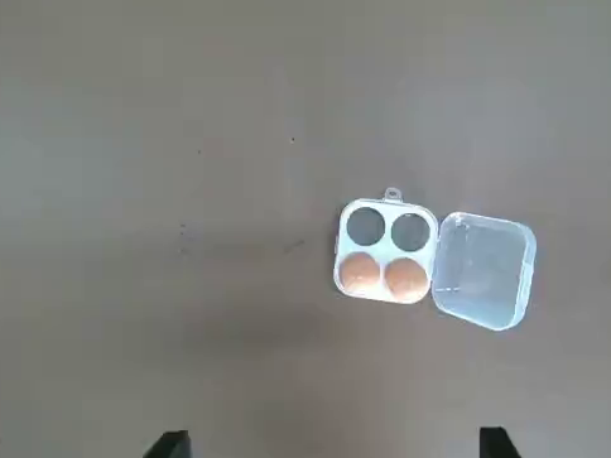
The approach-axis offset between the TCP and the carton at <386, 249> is 357 mm.
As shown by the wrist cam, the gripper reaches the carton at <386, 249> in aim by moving up.
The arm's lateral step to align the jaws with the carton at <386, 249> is 28 mm to the right.
